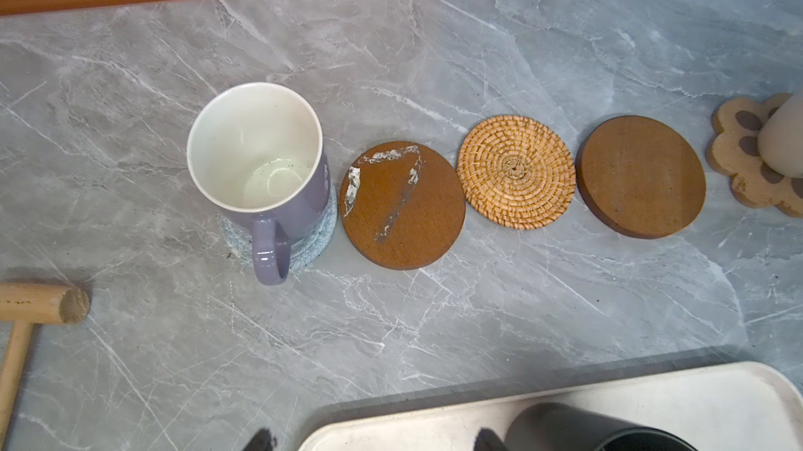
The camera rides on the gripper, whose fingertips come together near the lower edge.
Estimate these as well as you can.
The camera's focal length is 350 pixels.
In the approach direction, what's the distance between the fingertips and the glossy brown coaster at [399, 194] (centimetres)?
23.0 centimetres
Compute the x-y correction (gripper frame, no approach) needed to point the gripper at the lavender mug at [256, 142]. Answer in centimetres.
9.5 centimetres to the left; 3.3 centimetres up
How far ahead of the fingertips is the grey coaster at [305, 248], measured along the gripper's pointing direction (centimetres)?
20.3 centimetres
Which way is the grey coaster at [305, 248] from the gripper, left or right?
left
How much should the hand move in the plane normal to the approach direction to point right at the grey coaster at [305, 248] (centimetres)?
6.0 centimetres to the left; 4.5 centimetres down
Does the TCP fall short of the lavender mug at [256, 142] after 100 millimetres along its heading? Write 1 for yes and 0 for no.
1
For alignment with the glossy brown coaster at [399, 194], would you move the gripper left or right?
right
